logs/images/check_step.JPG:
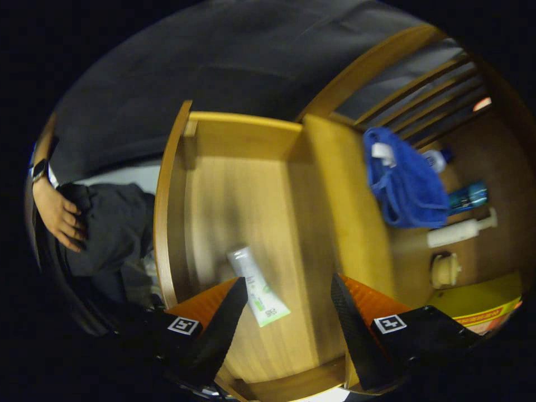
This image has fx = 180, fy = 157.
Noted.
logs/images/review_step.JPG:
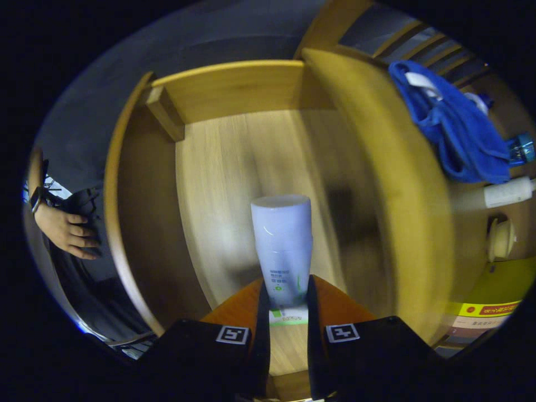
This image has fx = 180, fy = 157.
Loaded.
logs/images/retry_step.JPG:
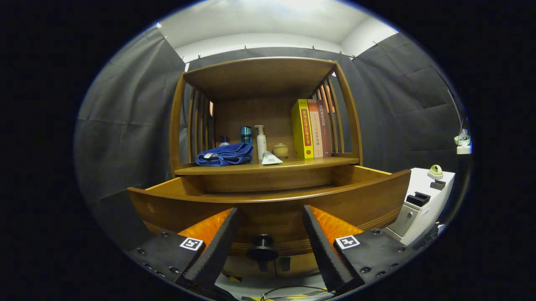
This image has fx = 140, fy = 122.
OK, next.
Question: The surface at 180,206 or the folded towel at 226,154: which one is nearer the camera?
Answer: the surface at 180,206

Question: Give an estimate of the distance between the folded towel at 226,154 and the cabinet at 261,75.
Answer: 37.9 centimetres

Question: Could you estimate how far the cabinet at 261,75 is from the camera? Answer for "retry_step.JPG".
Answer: 45.7 centimetres

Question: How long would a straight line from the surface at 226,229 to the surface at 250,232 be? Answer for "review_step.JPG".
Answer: 3.9 centimetres

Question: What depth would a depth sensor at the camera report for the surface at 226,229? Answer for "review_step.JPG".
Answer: 27.5 centimetres

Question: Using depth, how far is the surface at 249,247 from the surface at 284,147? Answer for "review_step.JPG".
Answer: 19.5 centimetres

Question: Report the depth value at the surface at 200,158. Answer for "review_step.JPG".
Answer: 29.2 centimetres

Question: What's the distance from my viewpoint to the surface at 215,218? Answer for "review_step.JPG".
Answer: 27.7 centimetres

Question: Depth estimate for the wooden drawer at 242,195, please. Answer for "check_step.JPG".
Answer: 30.6 centimetres

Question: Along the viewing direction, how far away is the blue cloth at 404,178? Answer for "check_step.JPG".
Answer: 22.3 centimetres

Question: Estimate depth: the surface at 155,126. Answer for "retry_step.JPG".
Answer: 70.1 centimetres

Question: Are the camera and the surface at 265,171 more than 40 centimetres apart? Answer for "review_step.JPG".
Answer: no

